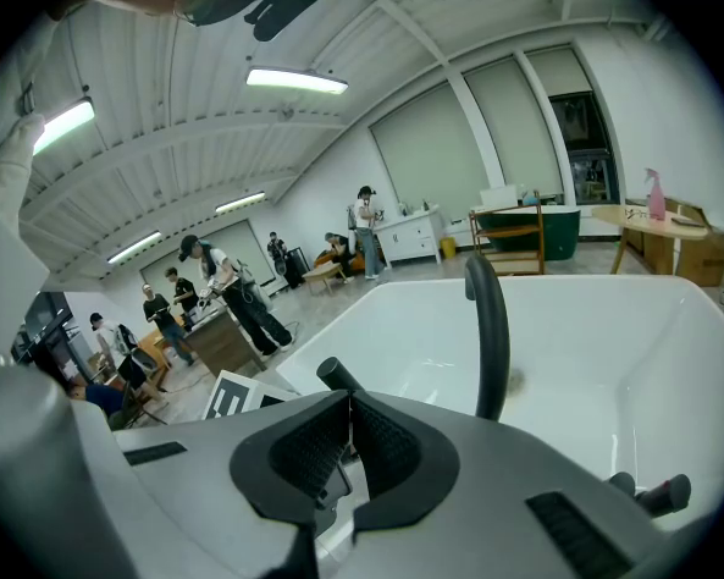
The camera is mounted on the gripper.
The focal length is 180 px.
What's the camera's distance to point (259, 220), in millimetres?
I'd say 4485 mm.
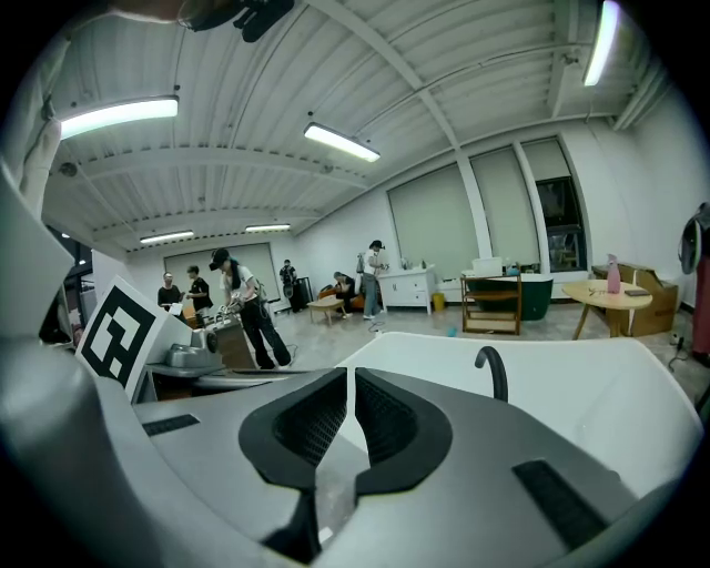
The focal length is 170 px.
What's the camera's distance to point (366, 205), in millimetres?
I'd say 3565 mm.
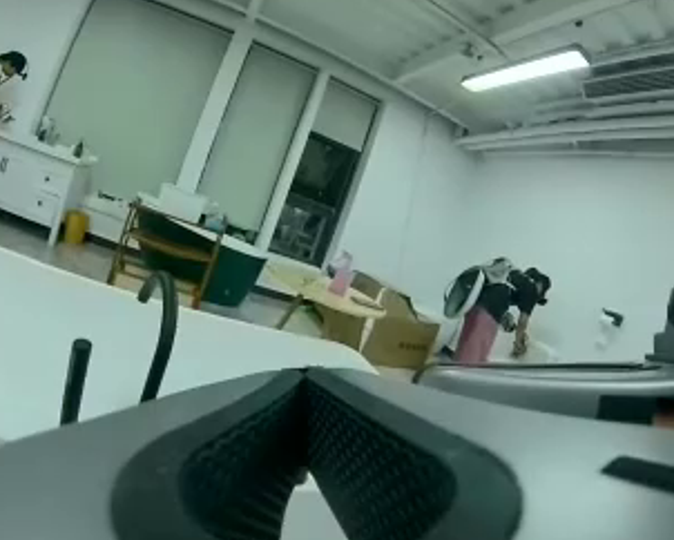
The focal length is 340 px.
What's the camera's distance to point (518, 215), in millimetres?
I'd say 3503 mm.
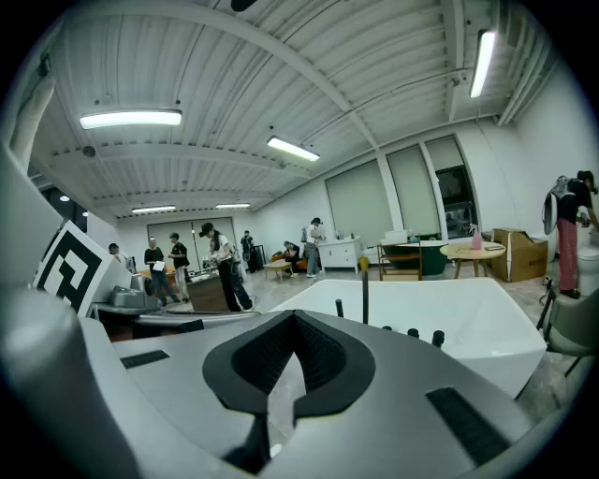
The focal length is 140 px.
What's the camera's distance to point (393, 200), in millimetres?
I'd say 2674 mm.
